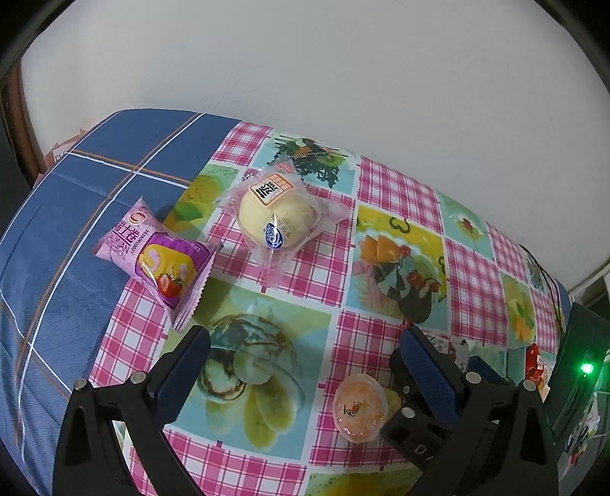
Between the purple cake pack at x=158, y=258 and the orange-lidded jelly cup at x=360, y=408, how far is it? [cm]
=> Approximately 15.8 cm.
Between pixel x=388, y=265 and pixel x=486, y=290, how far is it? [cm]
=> Approximately 16.0 cm.
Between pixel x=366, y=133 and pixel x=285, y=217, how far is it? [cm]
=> Approximately 21.5 cm.
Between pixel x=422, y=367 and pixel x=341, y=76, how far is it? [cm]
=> Approximately 31.8 cm.
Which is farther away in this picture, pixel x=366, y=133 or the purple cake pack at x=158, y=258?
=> Pixel x=366, y=133.
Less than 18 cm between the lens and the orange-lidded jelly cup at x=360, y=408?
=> Yes.
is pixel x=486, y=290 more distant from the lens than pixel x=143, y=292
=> Yes.
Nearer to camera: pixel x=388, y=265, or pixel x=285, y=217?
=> Pixel x=285, y=217.
